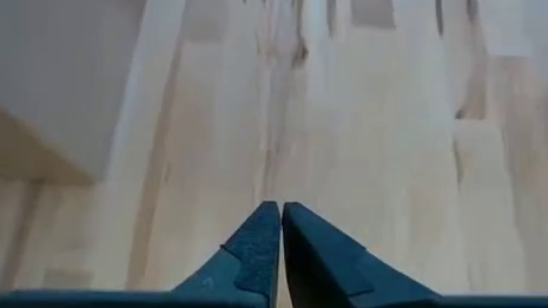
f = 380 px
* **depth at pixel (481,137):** 367 mm.
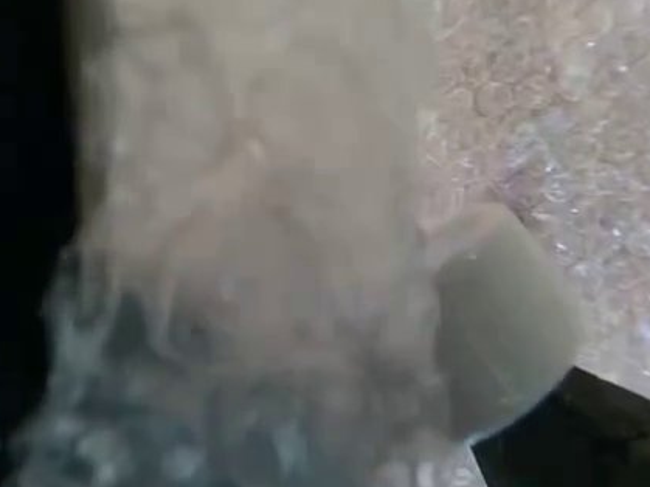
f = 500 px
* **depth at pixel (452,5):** 145 mm.
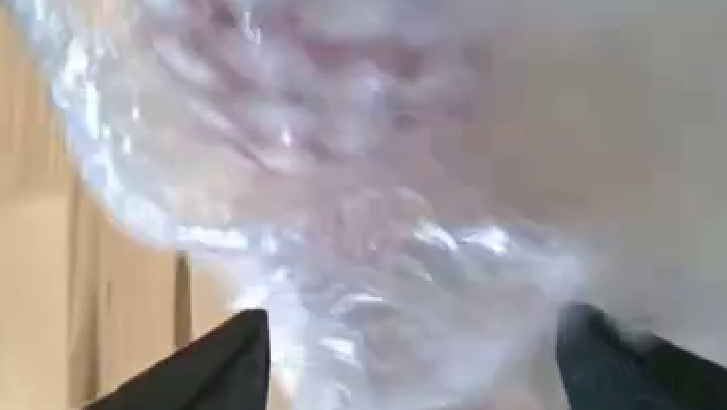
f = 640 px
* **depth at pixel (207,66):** 198 mm.
